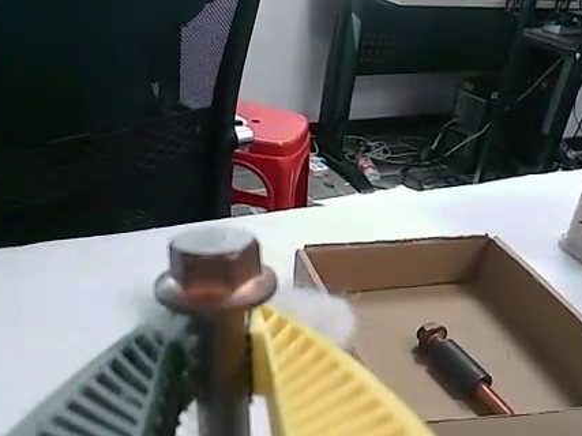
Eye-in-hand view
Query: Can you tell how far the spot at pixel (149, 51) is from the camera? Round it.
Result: 78 centimeters
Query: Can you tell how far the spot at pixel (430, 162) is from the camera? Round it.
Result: 260 centimeters
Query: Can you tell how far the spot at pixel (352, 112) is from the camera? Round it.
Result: 266 centimeters
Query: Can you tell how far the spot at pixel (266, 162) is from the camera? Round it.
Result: 163 centimeters
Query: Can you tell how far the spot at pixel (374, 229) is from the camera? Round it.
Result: 56 centimeters
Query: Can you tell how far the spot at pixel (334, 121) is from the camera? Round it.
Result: 248 centimeters
